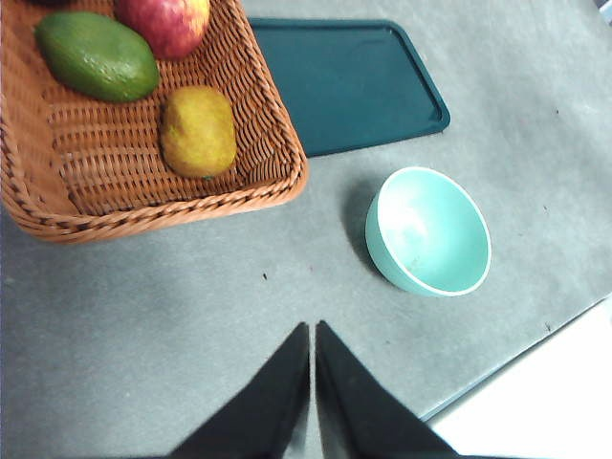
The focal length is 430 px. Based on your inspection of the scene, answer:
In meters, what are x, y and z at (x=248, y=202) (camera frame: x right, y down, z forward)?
(-0.045, -0.019, 0.298)

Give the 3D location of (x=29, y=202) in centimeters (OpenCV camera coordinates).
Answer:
(-15.8, -1.5, 24.3)

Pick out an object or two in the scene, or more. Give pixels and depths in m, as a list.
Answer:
- red-yellow apple (164, 21): 0.329 m
- green fruit (98, 56): 0.300 m
- orange-brown fruit (198, 130): 0.313 m
- flat dark tray (344, 80): 0.478 m
- woven basket (57, 163): 0.303 m

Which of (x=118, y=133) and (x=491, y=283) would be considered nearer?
(x=118, y=133)

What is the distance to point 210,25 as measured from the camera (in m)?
0.382

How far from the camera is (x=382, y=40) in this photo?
53.4 centimetres

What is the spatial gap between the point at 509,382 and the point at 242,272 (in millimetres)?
276

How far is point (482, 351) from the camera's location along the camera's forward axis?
417 mm

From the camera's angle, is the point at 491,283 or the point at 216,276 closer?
the point at 216,276

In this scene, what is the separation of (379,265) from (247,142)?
154 millimetres

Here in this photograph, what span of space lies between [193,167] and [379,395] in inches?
10.46

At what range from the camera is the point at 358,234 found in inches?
16.13

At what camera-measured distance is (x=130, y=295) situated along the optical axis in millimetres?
303

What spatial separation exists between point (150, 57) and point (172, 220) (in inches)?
5.24

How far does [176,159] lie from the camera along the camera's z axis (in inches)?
12.32

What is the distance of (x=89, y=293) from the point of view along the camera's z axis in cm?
29.4

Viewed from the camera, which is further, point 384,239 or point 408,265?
point 408,265

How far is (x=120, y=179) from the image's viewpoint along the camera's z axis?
32.3cm
